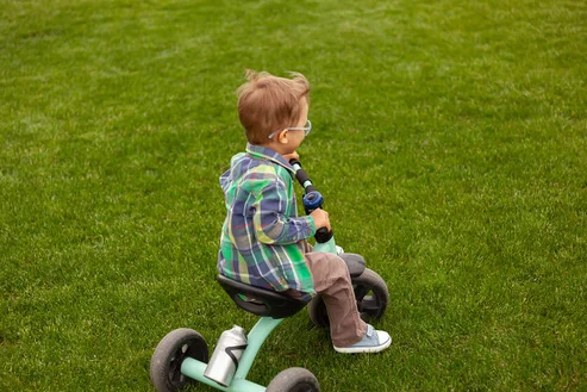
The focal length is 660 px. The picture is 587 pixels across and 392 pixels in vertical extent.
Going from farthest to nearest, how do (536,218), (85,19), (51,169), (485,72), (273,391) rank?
(85,19) > (485,72) > (51,169) > (536,218) > (273,391)

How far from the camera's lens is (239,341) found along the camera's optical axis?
3.73 metres

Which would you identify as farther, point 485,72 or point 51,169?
point 485,72

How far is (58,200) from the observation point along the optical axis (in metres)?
6.40

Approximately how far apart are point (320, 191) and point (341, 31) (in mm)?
5342

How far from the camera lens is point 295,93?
139 inches

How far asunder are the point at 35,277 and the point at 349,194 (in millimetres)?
2844

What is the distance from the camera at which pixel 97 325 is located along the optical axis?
463cm

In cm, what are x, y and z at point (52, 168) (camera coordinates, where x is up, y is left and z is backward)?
(29, 256, -704)

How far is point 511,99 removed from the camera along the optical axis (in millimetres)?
7800

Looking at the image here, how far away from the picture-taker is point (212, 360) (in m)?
3.67

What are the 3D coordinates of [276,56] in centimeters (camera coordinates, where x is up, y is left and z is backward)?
(211, 25, -1003)

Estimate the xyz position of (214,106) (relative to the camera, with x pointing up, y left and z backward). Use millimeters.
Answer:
(1140, 1003, -8451)

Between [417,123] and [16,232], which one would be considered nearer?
[16,232]

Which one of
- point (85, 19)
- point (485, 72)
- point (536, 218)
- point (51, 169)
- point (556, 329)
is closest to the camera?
point (556, 329)

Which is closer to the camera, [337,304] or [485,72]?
[337,304]

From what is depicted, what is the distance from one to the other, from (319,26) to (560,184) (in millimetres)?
6332

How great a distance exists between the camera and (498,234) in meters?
5.35

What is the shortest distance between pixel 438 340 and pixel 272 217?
1614mm

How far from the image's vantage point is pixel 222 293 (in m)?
4.91

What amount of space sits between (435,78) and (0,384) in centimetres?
649

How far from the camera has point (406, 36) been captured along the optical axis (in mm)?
10383

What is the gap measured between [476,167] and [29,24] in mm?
8973
